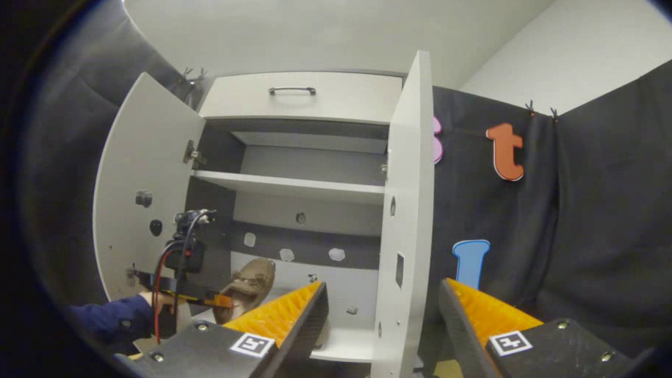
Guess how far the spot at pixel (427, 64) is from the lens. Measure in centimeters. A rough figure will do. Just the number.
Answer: 21
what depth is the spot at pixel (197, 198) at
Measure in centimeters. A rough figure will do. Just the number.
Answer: 54
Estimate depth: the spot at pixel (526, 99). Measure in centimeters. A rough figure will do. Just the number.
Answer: 94
